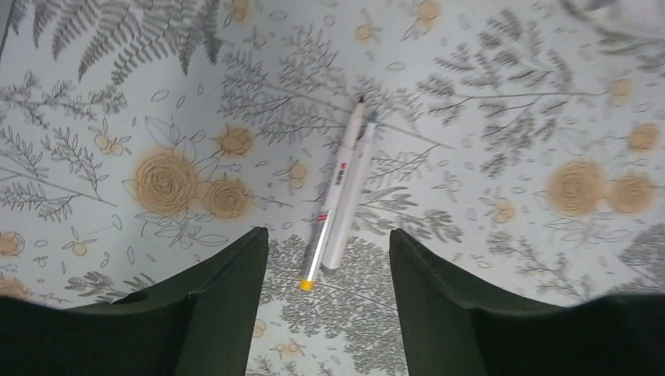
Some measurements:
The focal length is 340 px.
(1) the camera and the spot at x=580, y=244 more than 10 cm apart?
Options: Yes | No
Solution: Yes
